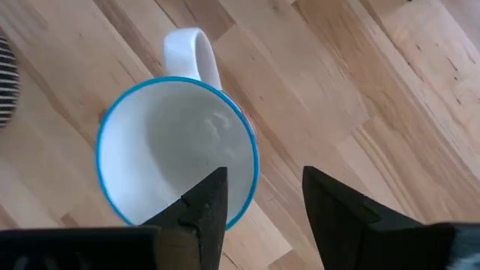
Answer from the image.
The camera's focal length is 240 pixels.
Input: How far are the gripper fingertips from the white handle?
A: 72 mm
B: 107 mm
Output: A: 72 mm
